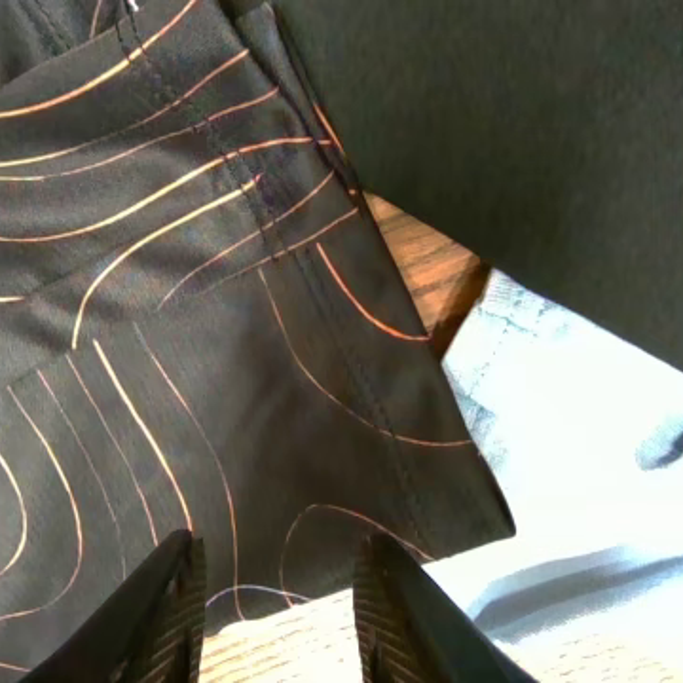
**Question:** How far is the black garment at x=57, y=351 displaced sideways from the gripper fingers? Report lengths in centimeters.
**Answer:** Left 5.4 centimeters.

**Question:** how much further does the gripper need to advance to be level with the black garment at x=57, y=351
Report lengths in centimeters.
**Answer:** 6.5 centimeters.

